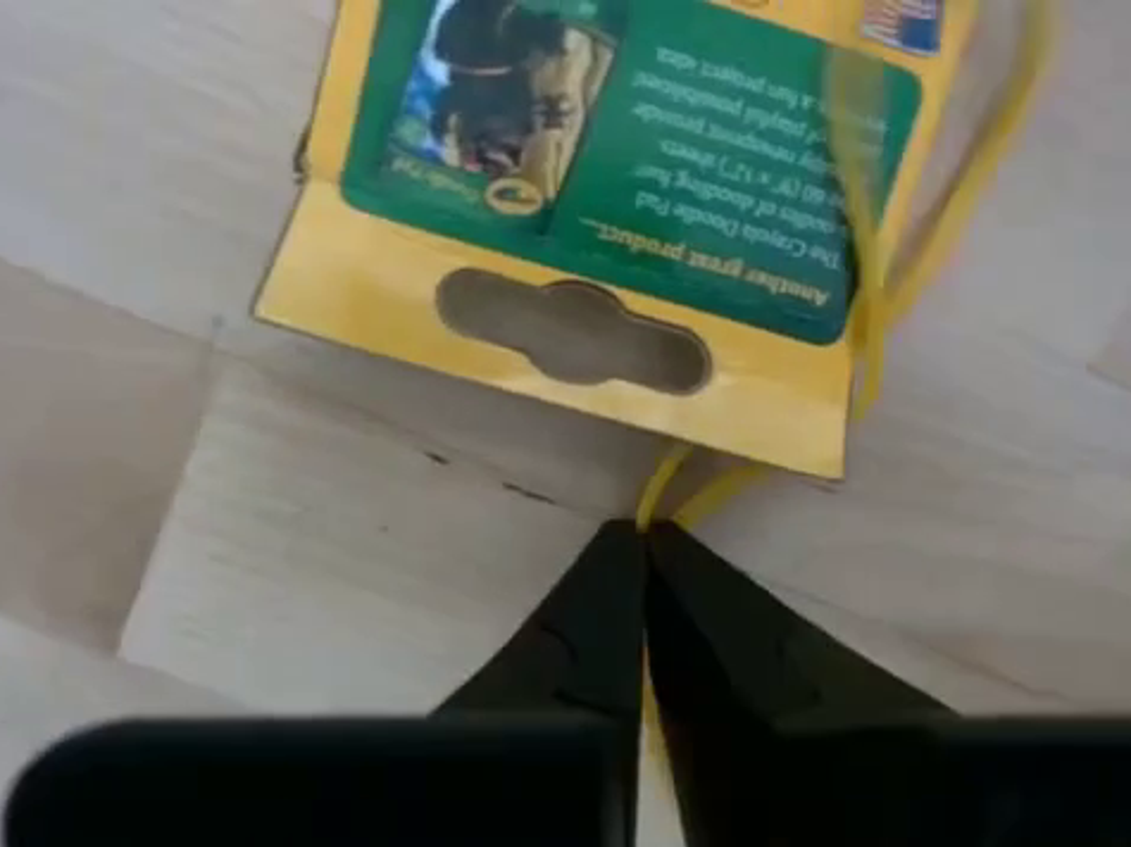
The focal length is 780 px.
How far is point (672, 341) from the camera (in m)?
0.10
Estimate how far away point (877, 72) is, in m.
0.09
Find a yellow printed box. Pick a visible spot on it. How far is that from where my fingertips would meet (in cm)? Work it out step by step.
Where the fingertips would meet: at (651, 554), depth ≈ 10.9 cm
Yellow printed box: at (565, 143), depth ≈ 8.5 cm
Ahead = object depth - fingertip depth = 8.5 - 10.9 = -2.4 cm
Right of the fingertips ≈ -1.2 cm
Down from the fingertips ≈ -4.9 cm
Distance = √(ahead² + right² + down²) = √((-2.4)² + (-1.2)² + (-4.9)²) = 5.6 cm
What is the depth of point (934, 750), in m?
0.04
